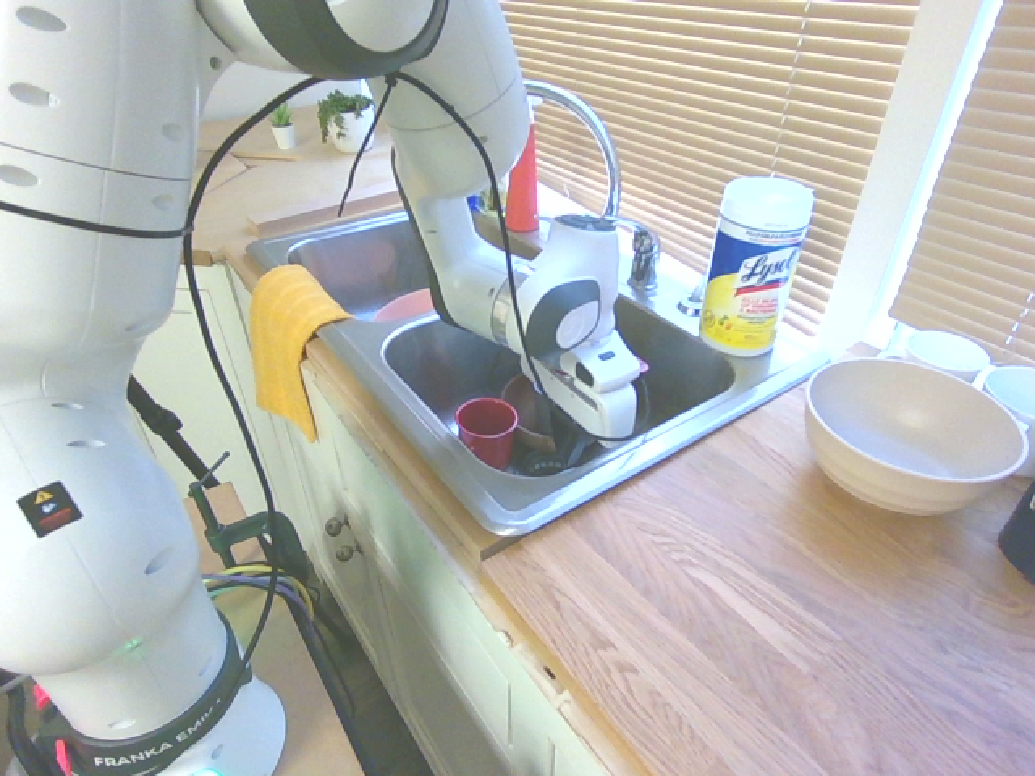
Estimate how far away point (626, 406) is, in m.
0.735
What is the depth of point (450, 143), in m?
0.449
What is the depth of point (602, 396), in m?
0.722
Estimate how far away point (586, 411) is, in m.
0.775
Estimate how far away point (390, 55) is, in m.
0.309
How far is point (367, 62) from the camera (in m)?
0.304
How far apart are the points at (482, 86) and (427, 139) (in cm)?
5.5
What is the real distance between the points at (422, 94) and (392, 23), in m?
0.124
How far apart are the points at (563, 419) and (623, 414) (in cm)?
12.9
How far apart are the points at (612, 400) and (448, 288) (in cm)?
22.2
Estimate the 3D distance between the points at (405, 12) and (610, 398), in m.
0.492
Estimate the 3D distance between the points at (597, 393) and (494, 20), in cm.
41.4
